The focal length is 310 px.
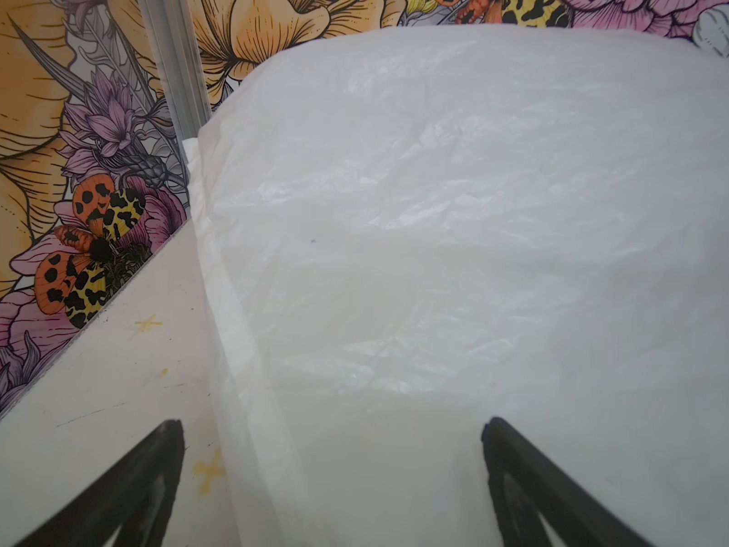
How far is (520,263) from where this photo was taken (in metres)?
0.14

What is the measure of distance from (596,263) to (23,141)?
0.39m

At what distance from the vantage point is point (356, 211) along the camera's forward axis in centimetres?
14.3

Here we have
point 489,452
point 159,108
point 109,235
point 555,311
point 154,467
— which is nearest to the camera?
point 154,467

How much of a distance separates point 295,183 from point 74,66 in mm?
280

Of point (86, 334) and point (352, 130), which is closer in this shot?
point (352, 130)

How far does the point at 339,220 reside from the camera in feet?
0.47

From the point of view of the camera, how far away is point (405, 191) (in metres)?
0.14

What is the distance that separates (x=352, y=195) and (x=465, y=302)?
67mm

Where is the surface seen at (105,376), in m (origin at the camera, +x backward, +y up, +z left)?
(-0.213, -0.072, 0.194)

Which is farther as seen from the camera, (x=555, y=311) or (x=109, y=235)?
(x=109, y=235)

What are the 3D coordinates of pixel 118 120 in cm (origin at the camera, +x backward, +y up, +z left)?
(-29.7, 15.3, 26.3)

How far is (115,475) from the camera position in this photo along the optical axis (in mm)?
66

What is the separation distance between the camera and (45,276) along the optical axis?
24.7 cm

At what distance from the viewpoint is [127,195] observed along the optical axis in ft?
1.06

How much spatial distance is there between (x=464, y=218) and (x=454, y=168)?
2.3 cm

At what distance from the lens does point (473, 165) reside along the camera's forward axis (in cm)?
14.6

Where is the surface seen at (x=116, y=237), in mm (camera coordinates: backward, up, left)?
(-317, 37, 278)

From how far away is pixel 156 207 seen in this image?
37.1 centimetres

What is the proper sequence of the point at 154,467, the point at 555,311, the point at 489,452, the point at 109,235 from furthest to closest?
the point at 109,235, the point at 555,311, the point at 489,452, the point at 154,467

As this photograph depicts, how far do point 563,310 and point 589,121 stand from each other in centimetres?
9.3
